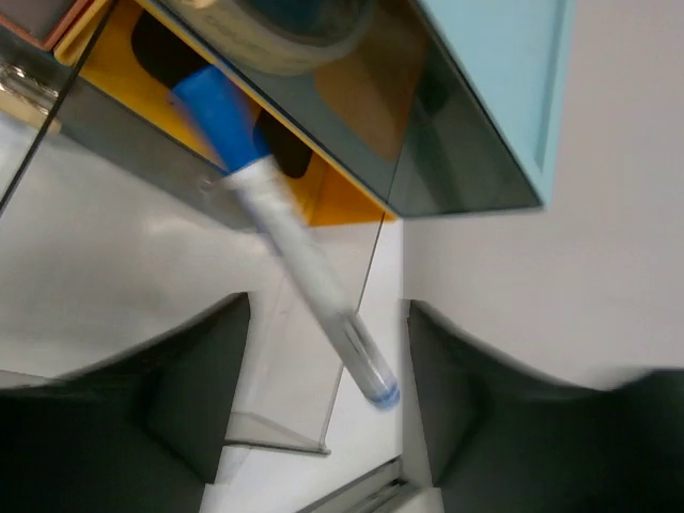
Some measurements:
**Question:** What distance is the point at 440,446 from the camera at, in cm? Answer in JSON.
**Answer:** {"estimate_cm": 8.5}

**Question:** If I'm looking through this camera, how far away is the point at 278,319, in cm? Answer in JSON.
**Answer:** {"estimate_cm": 37.1}

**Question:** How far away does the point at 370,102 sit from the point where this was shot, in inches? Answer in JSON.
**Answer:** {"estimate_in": 6.8}

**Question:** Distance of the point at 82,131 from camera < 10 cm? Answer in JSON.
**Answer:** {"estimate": false}

